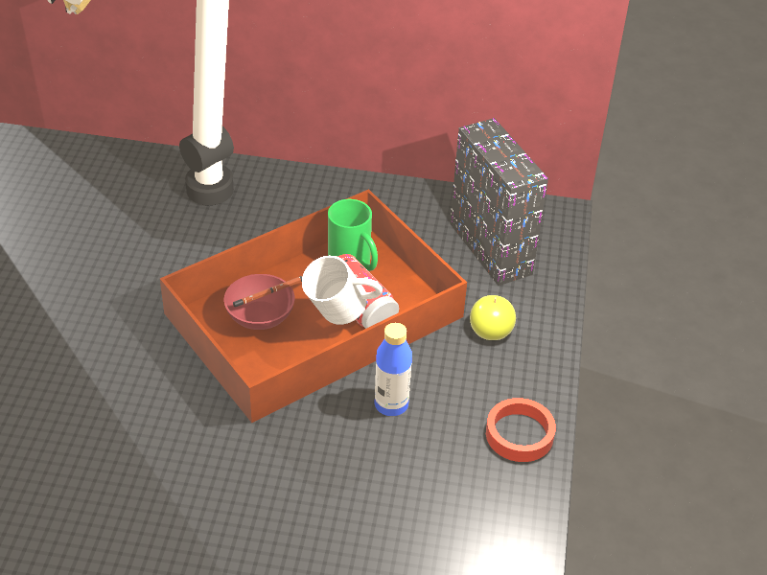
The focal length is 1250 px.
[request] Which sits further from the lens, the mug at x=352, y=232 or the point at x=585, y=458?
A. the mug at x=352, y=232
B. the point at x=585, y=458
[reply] B
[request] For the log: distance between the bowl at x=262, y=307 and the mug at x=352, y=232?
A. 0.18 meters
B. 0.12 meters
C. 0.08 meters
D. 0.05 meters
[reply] A
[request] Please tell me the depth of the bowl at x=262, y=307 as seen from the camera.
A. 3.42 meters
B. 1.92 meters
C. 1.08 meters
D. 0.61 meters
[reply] B
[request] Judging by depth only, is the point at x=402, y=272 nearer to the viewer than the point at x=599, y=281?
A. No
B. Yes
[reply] B
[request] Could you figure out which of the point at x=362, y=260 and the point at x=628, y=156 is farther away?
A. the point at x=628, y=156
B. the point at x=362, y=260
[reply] A
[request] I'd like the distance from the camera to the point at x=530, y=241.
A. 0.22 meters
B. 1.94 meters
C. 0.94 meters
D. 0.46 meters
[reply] B
